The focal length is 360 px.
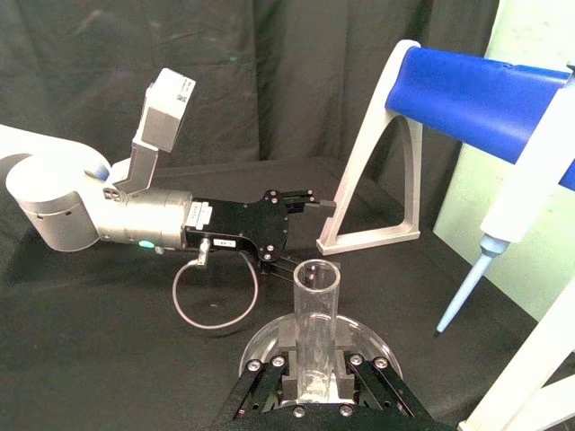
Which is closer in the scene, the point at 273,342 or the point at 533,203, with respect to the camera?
the point at 273,342

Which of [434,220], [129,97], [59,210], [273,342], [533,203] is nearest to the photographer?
[273,342]

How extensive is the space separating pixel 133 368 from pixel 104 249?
208mm

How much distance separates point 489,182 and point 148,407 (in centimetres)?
80.5

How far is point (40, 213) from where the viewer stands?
30.1 centimetres

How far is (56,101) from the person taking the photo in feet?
2.109

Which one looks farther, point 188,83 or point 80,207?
point 80,207

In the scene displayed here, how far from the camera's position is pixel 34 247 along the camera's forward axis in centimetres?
48.0

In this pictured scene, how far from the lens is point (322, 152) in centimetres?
82.6

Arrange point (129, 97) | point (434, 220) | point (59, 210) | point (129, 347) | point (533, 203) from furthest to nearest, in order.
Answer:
point (434, 220), point (129, 97), point (129, 347), point (59, 210), point (533, 203)

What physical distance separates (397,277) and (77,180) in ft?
1.258

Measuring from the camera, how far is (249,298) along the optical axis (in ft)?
1.366

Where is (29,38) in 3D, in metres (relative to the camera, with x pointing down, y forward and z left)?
(-0.298, 0.586, 0.430)

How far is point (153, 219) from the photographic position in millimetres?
321

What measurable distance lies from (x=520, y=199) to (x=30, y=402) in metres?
0.421

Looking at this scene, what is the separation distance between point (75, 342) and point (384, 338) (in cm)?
32.1

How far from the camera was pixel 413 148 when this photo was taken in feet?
1.488

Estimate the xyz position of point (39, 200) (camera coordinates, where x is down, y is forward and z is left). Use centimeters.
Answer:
(-1.3, 29.1, 20.5)

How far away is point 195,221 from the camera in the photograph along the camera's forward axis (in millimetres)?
333

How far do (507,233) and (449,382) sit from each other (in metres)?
0.177

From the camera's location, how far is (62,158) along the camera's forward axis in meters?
0.321

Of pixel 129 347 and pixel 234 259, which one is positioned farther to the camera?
pixel 234 259

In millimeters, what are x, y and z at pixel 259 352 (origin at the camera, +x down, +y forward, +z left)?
(73, 189, 15)
